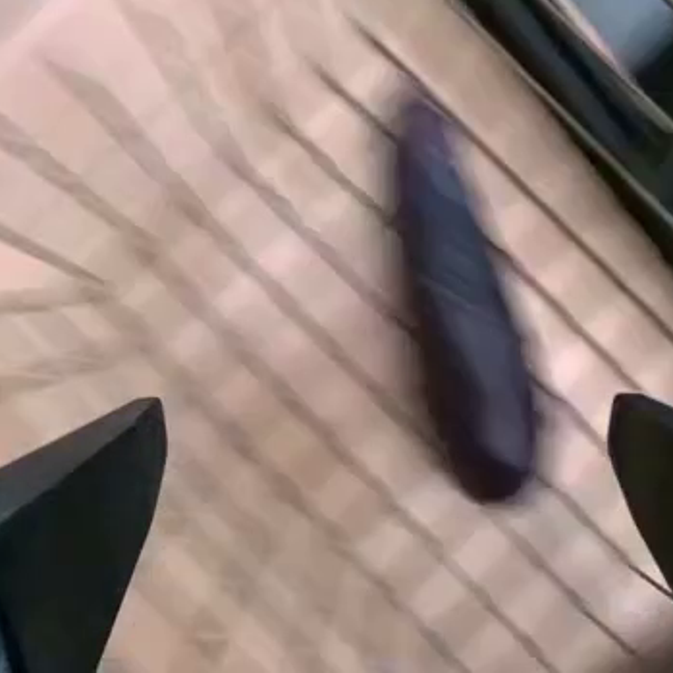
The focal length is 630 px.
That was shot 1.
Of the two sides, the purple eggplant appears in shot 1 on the right.
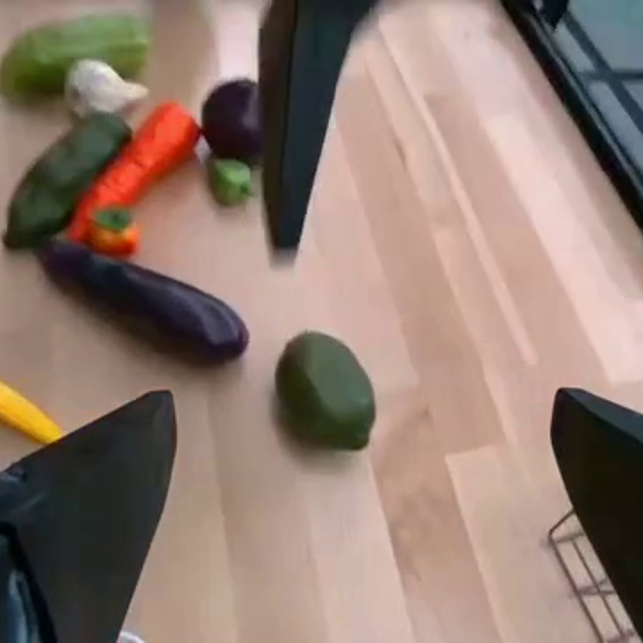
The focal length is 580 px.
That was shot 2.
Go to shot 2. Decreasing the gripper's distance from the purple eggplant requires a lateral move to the left.
